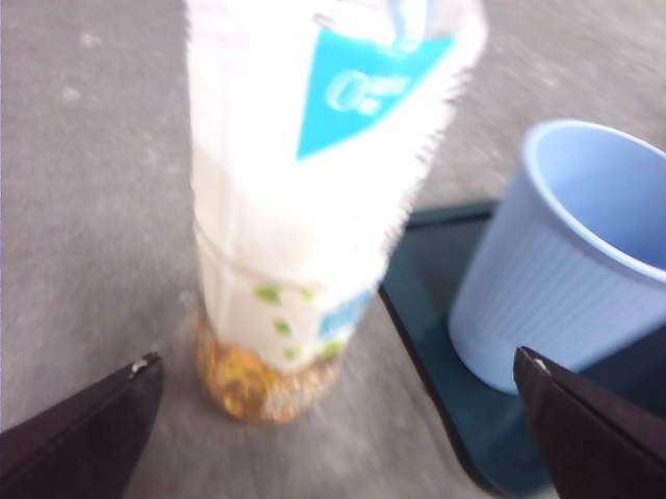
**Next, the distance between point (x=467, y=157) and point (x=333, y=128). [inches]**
11.2 inches

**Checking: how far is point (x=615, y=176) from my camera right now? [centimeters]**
20.5 centimeters

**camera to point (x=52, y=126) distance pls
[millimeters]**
291 millimeters

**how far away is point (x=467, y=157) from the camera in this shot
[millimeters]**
356 millimeters

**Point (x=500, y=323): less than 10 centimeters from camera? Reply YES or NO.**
NO

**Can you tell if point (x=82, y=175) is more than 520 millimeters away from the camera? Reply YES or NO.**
NO

